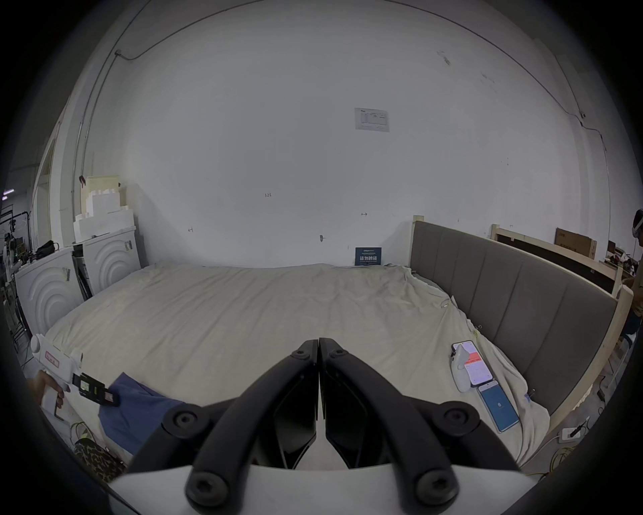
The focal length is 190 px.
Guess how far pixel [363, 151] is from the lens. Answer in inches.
41.5 inches
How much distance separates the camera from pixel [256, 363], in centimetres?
44.2 centimetres
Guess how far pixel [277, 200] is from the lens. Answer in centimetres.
115.1 centimetres
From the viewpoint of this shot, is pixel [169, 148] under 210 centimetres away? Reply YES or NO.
YES
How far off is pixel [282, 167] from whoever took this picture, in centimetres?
109.2 centimetres
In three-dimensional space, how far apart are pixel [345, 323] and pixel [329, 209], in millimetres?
761 millimetres
